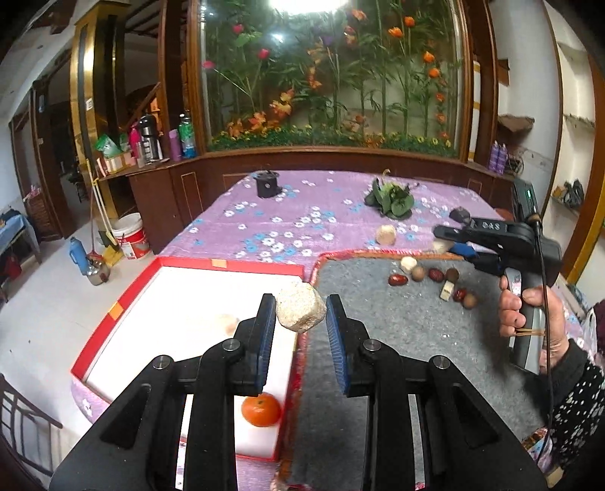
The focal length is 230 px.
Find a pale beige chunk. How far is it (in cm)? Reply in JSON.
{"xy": [301, 312], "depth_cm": 10.1}
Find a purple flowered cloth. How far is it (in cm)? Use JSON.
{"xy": [284, 219], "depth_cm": 52.4}
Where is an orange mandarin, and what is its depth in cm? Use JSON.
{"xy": [261, 409], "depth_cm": 15.6}
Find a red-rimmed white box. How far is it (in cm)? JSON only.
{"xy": [144, 325], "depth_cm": 26.0}
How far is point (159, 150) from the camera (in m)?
1.477
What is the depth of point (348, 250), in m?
0.414
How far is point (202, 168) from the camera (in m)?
1.458
